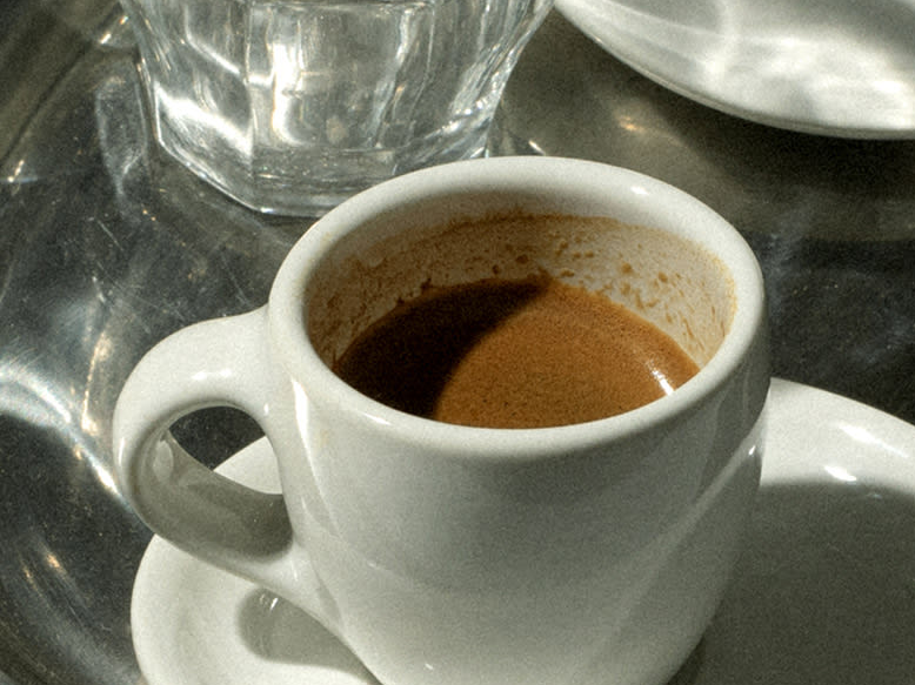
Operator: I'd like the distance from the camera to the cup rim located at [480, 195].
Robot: roughly 380 millimetres
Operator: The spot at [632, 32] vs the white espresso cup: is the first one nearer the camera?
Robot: no
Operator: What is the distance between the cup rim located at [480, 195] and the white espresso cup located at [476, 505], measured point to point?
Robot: roughly 52 millimetres
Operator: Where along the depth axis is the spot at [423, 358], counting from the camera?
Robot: roughly 385 millimetres
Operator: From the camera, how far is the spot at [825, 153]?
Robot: roughly 499 millimetres
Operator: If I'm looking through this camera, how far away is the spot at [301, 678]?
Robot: roughly 389 millimetres
